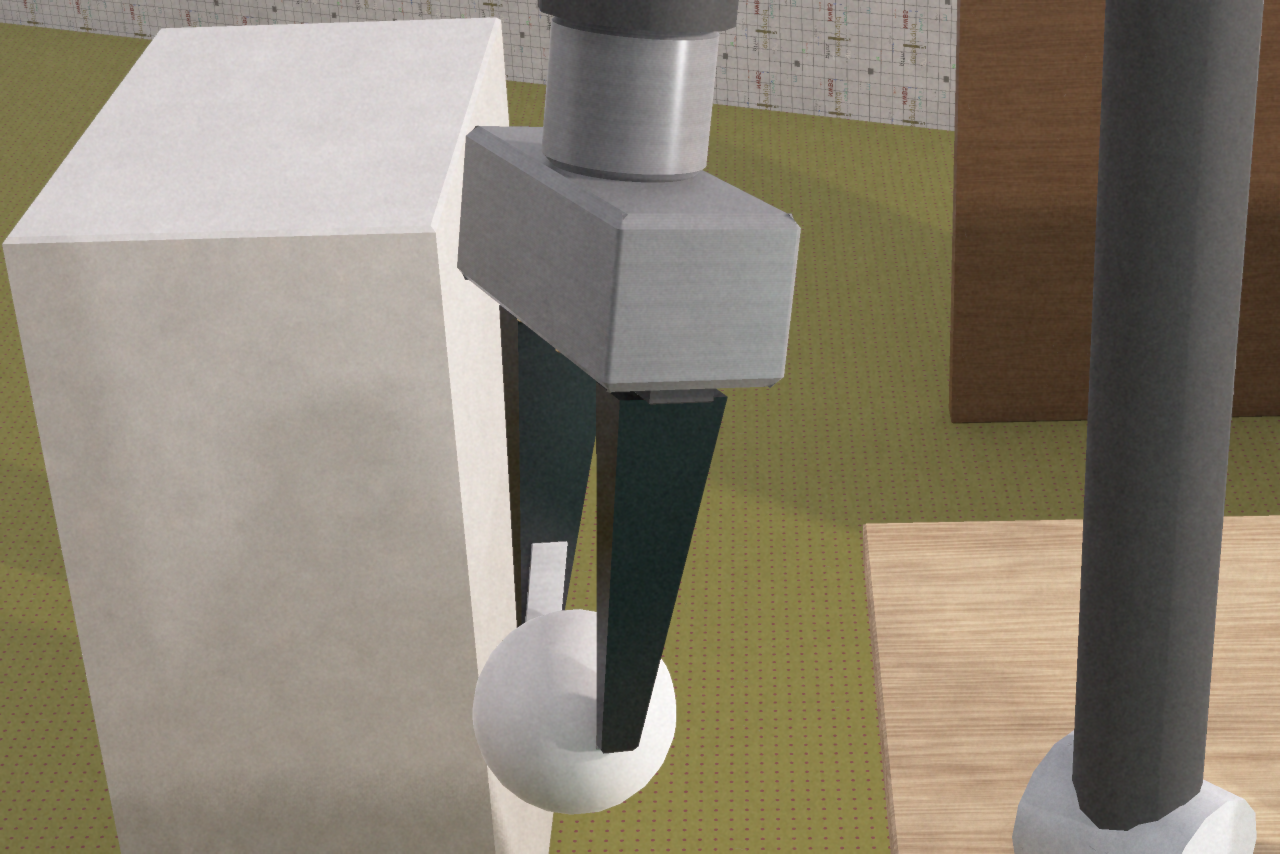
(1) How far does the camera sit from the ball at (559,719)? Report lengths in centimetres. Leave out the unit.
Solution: 69.9
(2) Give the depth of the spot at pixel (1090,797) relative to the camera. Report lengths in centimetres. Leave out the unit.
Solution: 102.0
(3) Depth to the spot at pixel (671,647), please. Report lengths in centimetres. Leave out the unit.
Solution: 274.2
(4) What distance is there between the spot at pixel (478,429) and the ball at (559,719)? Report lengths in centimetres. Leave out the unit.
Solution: 120.0
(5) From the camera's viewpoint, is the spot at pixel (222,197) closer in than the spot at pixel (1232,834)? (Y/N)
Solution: N
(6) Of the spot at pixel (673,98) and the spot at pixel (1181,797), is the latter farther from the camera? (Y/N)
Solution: Y
